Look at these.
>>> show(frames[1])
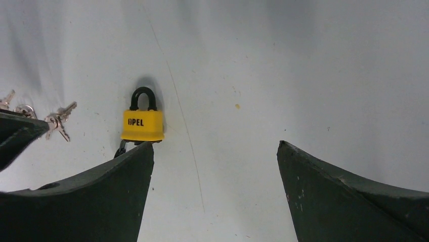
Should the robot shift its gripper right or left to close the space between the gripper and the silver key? left
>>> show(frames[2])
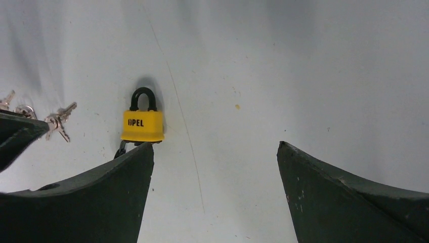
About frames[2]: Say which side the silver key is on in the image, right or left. left
